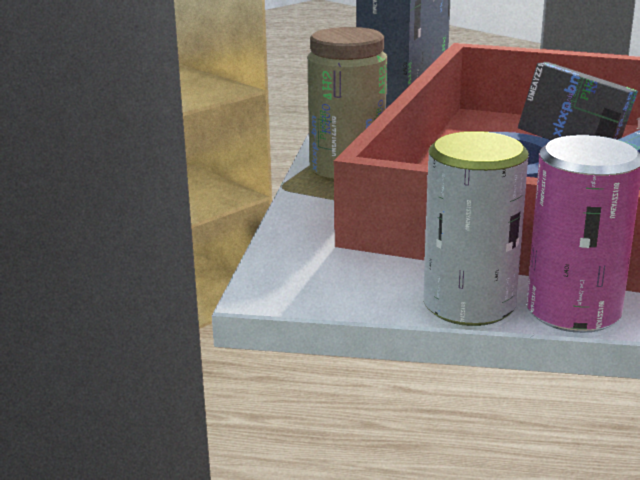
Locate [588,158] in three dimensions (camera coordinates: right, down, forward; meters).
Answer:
(0.173, -0.052, 0.621)

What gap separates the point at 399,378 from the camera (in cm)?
181.4

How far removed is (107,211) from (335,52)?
0.330 metres

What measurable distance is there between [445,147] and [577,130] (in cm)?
32.3

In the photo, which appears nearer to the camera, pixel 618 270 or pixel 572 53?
pixel 618 270

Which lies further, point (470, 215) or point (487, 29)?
point (487, 29)

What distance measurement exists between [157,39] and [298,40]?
3.125 meters

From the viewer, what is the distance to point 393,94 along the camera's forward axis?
3.473 ft

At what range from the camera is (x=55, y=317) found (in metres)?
0.922

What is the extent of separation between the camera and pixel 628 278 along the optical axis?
2.328ft

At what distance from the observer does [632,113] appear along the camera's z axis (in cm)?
104.2

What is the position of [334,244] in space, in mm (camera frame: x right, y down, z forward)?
(12, 4, 787)

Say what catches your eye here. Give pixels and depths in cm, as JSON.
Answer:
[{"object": "jar", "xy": [343, 91], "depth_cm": 87.1}]

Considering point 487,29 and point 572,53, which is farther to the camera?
point 487,29

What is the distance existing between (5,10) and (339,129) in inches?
11.98

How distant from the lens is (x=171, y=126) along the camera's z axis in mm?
1242

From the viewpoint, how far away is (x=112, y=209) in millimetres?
1053

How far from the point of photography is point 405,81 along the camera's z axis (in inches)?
41.21
